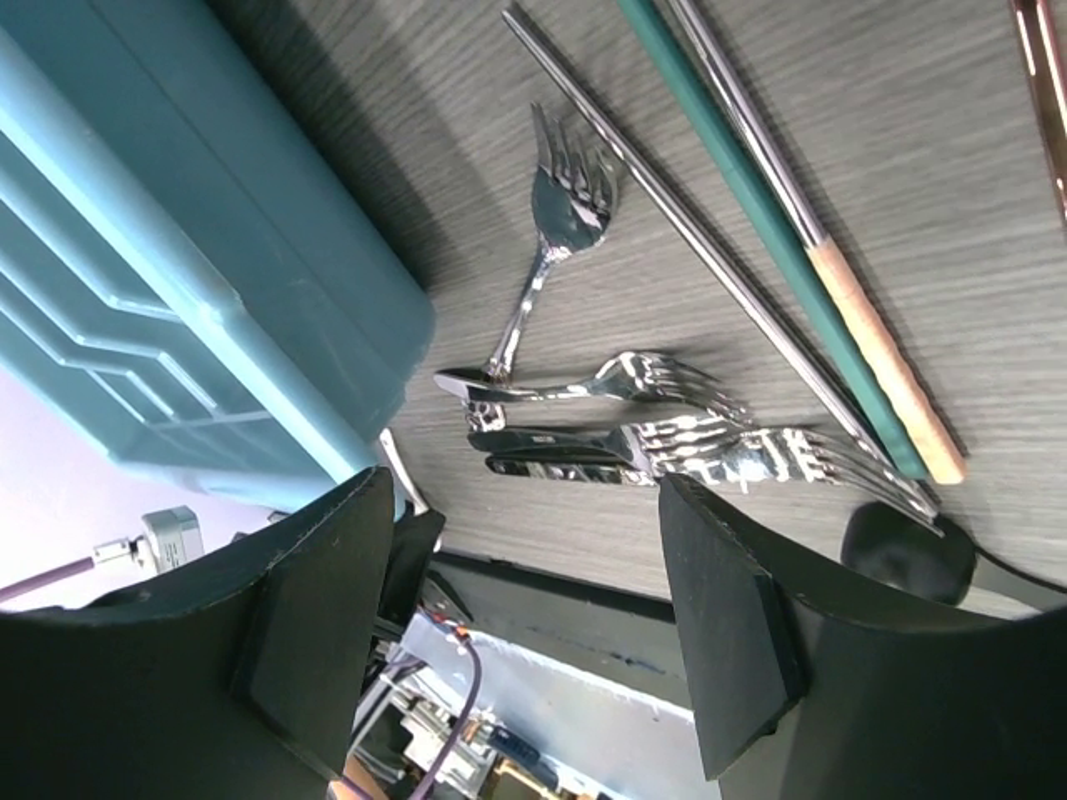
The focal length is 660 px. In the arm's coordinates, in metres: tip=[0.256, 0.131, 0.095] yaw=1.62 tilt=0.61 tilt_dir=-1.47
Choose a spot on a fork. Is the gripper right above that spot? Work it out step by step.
Fork: pixel (572, 195)
Going straight down, the gripper lands at: (685, 283)
Gap right in the image ≈ -0.038 m
Gap up in the image ≈ 0.017 m
Image right, in the arm's axes = (cos(yaw), sin(yaw)) = (cos(1.62), sin(1.62)) = (-0.049, 0.999)
Image up, in the arm's axes = (-sin(yaw), cos(yaw)) = (-0.999, -0.049)
Move = gap right · image right + gap up · image up = -0.038 · (-0.049, 0.999) + 0.017 · (-0.999, -0.049) = (-0.015, -0.039) m
Target = tip + move = (0.256, 0.131) + (-0.015, -0.039) = (0.241, 0.092) m
Distance to move = √((-0.015)² + (-0.039)²) = 0.042 m
Lined up (within 0.02 m)? 0.042 ≥ 0.02, so no
